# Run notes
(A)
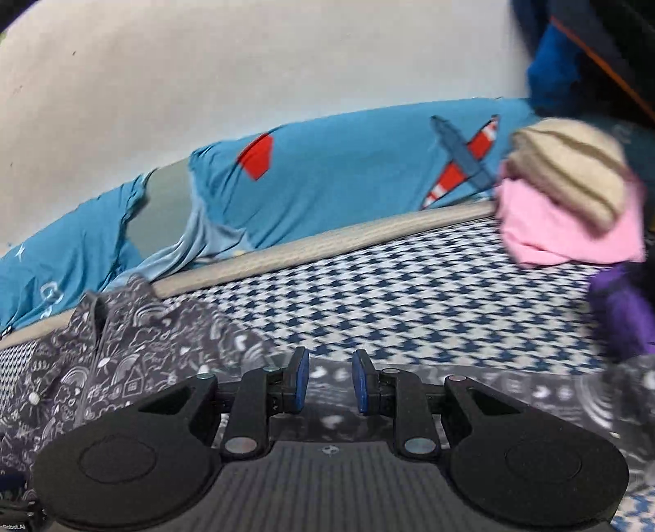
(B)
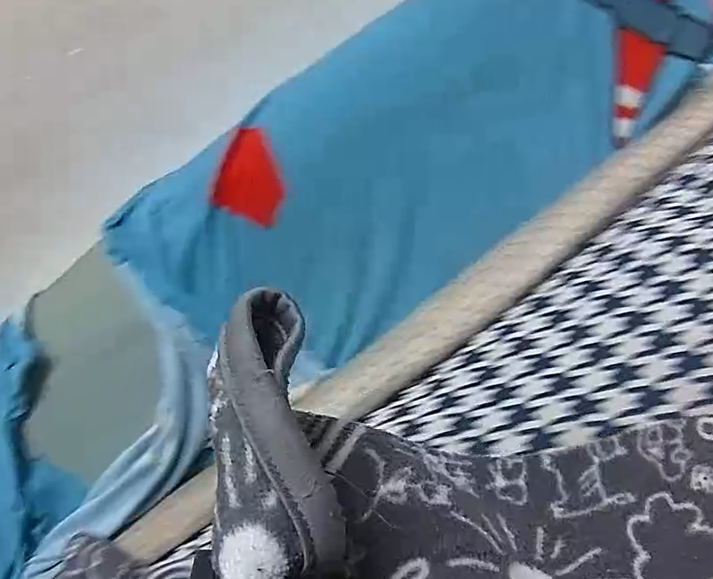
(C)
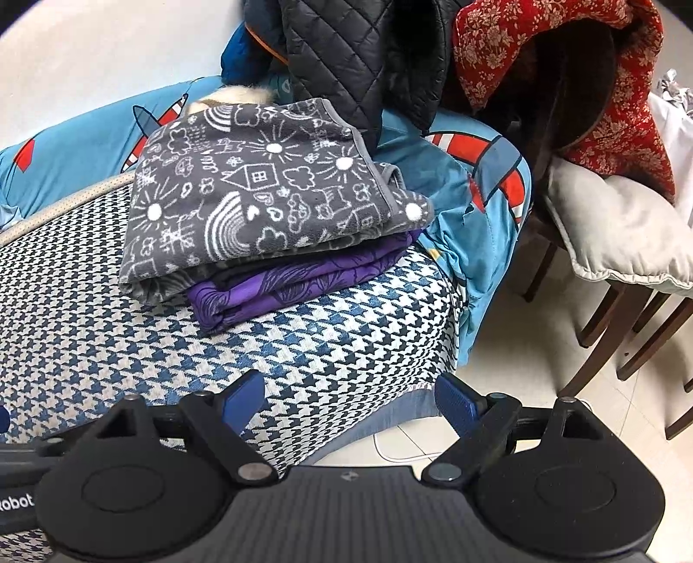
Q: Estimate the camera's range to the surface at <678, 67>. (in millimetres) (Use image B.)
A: 415 millimeters
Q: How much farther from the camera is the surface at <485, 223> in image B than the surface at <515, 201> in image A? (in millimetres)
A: 85 millimeters
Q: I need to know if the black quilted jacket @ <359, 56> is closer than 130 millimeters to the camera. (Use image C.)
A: no
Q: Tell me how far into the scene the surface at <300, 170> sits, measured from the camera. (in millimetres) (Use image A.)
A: 392 millimeters
